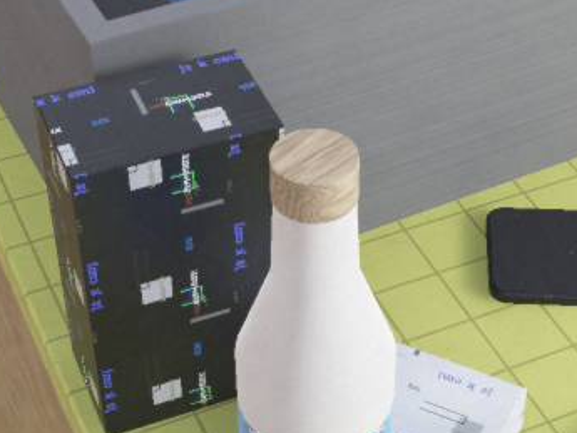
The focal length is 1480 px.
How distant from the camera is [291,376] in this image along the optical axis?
52.9cm

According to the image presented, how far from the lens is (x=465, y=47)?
75.8 centimetres

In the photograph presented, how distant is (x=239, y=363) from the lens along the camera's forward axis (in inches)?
21.52

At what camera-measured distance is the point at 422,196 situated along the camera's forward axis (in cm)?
81.3

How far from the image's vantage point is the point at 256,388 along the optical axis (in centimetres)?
53.9

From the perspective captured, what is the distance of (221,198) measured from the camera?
0.635m
